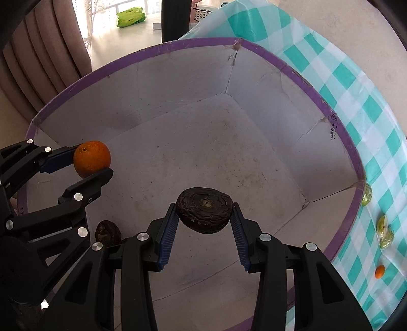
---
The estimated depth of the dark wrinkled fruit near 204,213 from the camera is 10.4 centimeters.
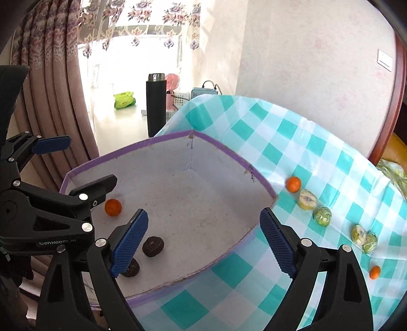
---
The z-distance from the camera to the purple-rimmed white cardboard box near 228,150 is 30.4 centimeters.
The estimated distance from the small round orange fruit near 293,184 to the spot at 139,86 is 119.7 centimeters.
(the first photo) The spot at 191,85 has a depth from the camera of 21.5 centimeters.
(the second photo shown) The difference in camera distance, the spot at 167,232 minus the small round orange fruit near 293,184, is -9.0 centimeters.
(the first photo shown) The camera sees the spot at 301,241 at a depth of 12.5 centimeters.
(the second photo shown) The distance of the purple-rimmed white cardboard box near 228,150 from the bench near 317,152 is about 31.0 centimeters.
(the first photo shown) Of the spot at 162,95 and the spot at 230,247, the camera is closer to the spot at 230,247.
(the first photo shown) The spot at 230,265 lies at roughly 16.8 centimeters from the camera.
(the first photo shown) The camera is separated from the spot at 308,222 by 15.0 centimeters.
